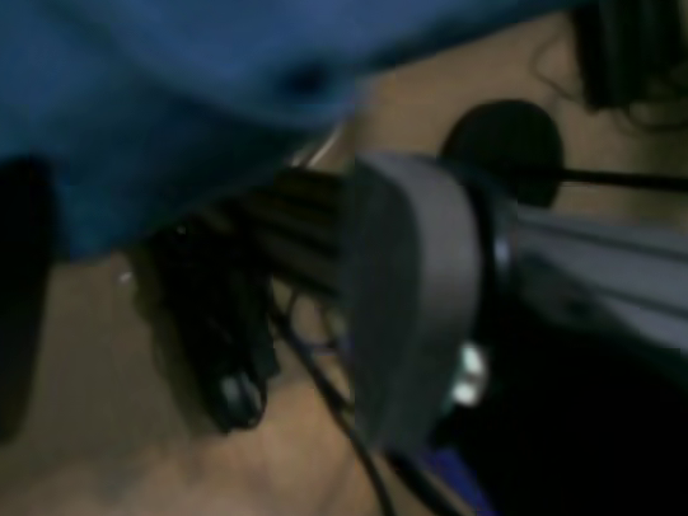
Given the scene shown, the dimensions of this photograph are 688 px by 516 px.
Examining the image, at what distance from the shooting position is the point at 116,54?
0.114 metres

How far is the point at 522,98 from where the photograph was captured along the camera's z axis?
1.187 metres

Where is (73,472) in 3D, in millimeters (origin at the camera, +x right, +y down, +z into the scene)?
(-366, 292, 889)

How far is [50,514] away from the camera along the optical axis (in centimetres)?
88.8

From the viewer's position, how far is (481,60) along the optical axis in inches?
44.71

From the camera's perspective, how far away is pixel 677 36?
4.333 feet

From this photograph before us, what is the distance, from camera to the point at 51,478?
0.877m

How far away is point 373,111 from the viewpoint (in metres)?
1.059

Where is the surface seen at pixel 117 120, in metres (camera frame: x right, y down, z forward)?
(-0.040, -0.025, 0.118)

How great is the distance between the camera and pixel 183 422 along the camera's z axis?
94.8cm

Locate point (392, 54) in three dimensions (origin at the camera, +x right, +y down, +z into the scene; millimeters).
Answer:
(12, -56, 196)

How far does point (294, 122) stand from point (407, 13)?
8.1 centimetres

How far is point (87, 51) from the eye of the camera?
4.48 inches
